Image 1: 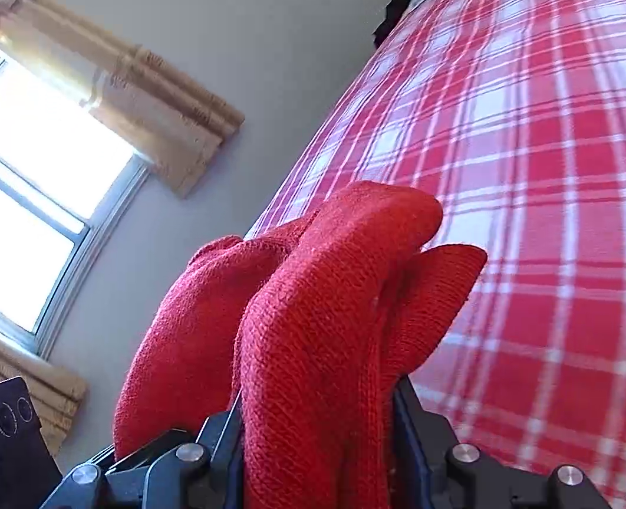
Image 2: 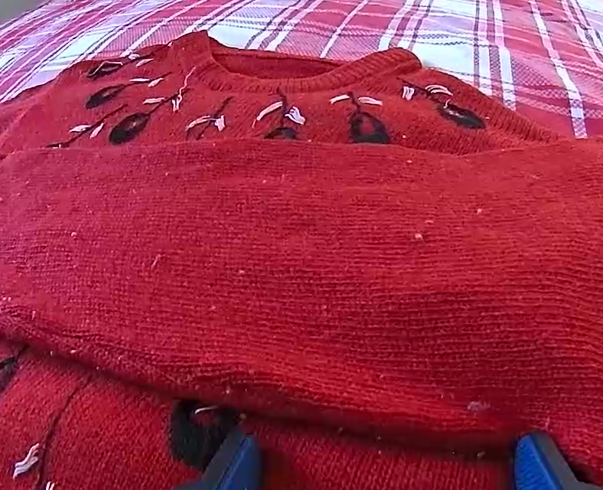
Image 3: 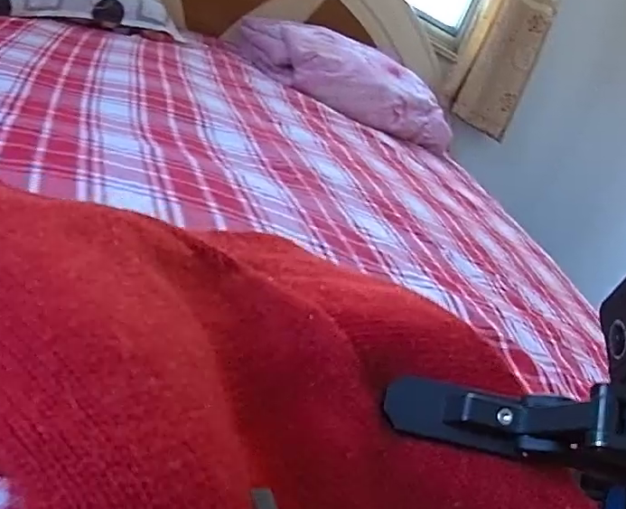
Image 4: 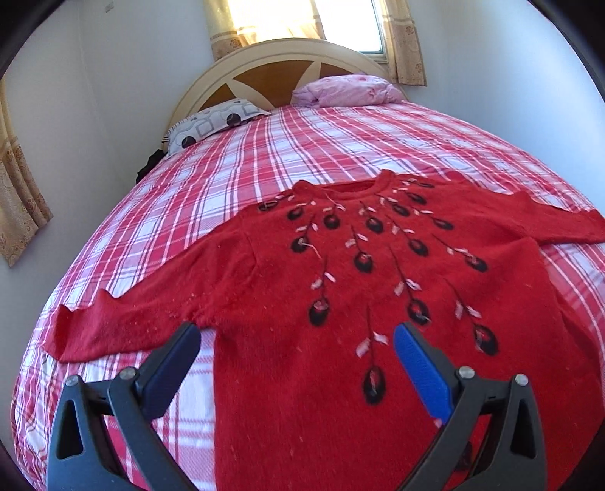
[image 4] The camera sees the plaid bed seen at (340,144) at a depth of 54 cm.
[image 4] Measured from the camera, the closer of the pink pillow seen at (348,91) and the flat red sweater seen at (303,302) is the flat red sweater.
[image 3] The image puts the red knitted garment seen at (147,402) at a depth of 9 cm.
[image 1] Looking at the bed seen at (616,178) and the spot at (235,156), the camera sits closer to the bed seen at (616,178).
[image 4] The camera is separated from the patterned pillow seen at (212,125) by 104 cm.
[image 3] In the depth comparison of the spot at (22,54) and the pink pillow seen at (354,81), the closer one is the spot at (22,54).
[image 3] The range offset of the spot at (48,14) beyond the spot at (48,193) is 67 cm.
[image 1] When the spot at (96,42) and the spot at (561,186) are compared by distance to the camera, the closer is the spot at (561,186).
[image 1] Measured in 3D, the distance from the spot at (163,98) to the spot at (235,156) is 40 cm.
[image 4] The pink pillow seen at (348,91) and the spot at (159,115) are 141 cm apart.
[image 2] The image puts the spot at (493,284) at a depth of 12 cm.
